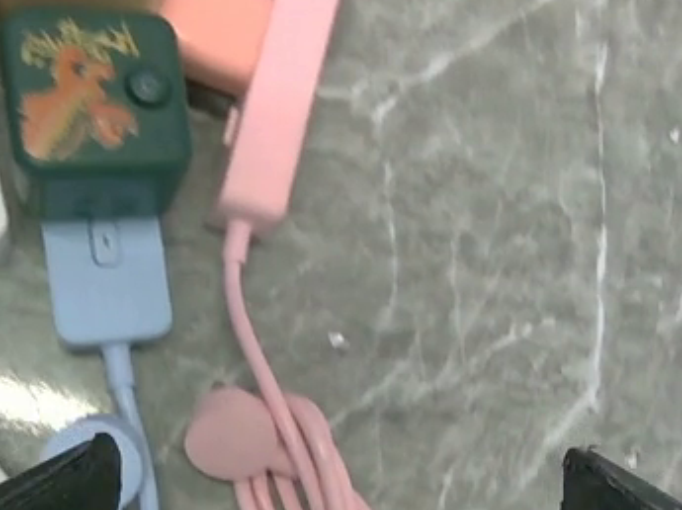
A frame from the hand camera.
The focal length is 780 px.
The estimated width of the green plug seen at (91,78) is 5.7 cm.
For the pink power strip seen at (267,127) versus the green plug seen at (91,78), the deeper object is the pink power strip.
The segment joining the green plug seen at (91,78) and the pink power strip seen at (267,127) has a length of 8.1 cm.
